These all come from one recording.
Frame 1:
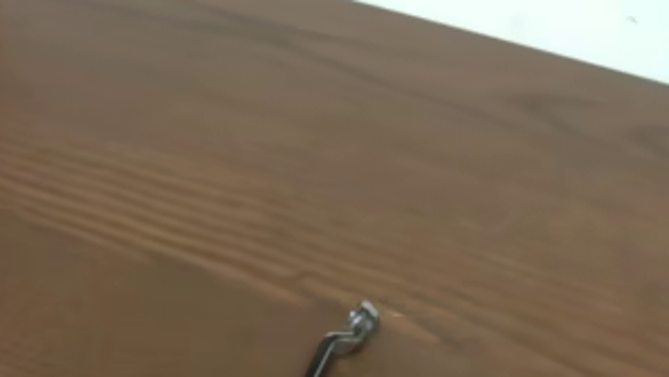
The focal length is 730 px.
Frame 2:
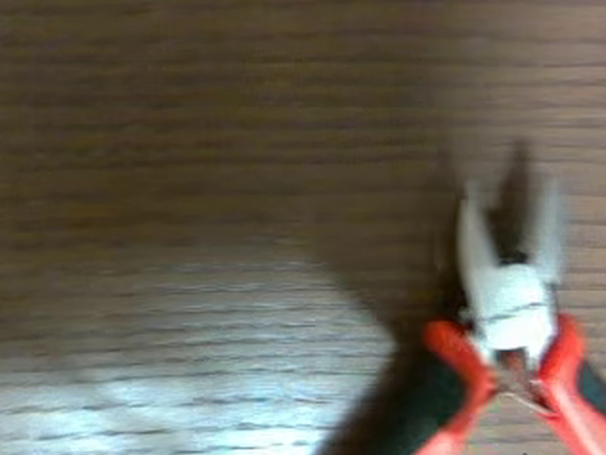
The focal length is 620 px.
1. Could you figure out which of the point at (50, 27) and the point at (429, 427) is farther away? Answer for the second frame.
the point at (429, 427)
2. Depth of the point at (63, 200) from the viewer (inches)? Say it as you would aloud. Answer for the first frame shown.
fifteen inches
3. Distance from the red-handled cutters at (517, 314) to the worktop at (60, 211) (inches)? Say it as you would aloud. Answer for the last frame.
three inches
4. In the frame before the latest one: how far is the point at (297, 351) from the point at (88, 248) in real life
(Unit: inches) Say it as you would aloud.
four inches
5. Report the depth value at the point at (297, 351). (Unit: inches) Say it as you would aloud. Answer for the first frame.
twelve inches
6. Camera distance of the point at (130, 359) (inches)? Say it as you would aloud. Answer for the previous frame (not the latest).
twelve inches
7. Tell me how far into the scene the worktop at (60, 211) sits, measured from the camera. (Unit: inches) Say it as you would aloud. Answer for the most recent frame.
four inches
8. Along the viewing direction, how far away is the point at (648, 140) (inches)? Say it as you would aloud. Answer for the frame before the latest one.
nineteen inches
